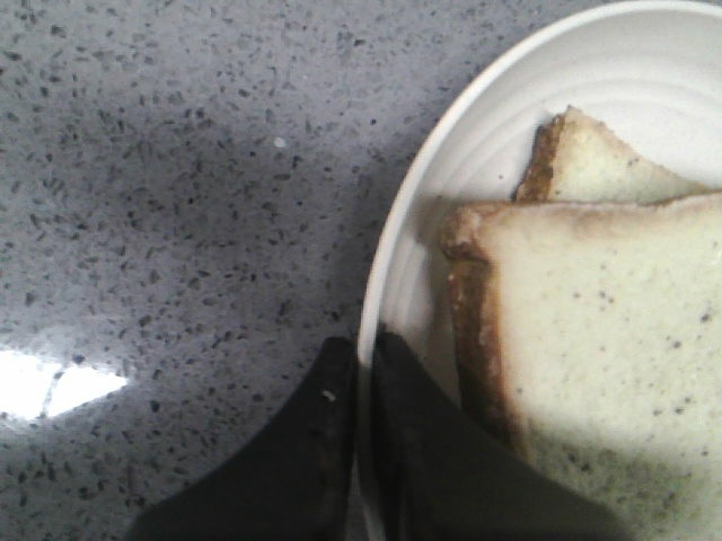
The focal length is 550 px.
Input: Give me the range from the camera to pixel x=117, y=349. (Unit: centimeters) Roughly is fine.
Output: 13 cm.
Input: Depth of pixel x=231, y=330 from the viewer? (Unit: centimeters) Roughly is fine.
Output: 14 cm.
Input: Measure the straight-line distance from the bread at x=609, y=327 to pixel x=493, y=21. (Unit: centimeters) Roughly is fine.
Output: 10 cm.
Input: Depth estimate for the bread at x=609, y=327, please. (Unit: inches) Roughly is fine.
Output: 4 in.
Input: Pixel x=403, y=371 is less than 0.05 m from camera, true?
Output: No.
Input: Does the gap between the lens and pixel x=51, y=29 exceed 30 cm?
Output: No.
